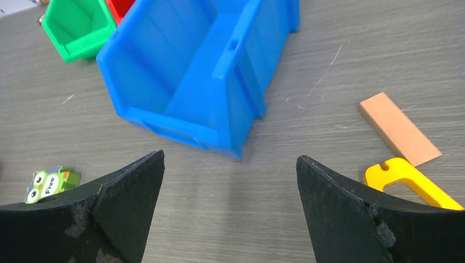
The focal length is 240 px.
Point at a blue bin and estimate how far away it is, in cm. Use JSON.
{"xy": [189, 56], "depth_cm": 34.3}
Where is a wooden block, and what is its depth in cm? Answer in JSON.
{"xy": [409, 143], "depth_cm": 20.6}
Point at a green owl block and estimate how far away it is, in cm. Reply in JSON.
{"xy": [55, 181], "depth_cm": 31.0}
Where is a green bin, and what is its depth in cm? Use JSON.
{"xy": [78, 23], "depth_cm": 45.3}
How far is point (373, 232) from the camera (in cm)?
6.8
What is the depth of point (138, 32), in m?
0.259
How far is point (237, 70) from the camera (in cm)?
19.2
